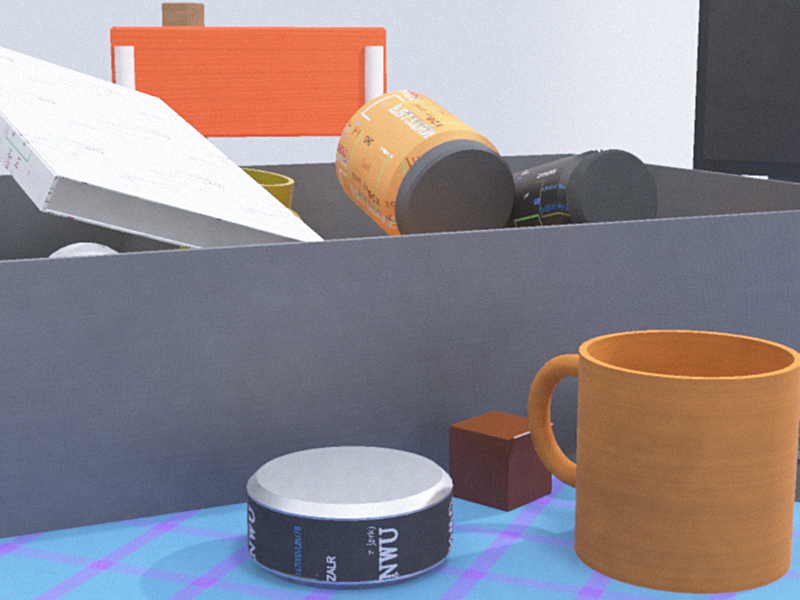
nearer item, the cube at pixel <496, 462> vs the jar at pixel <422, 168>:
the cube
camera depth of the mug at pixel <679, 457>:
51.5 cm
the spot at <525, 583> depth estimate:
53.4 cm
far object the can at pixel <349, 517> vs the spot at <799, 511>:
the spot at <799, 511>
